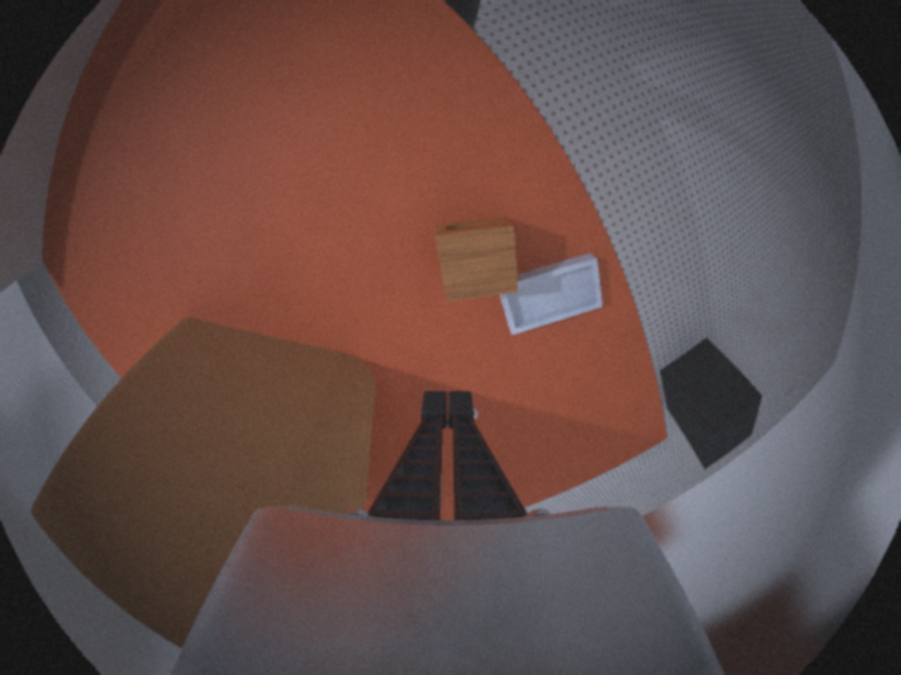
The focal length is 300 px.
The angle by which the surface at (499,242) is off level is 0°.
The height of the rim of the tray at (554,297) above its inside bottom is 1 cm.
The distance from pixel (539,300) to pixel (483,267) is 10 cm.
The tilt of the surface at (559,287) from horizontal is 0°.
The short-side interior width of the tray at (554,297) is 5 cm.
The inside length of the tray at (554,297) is 10 cm.
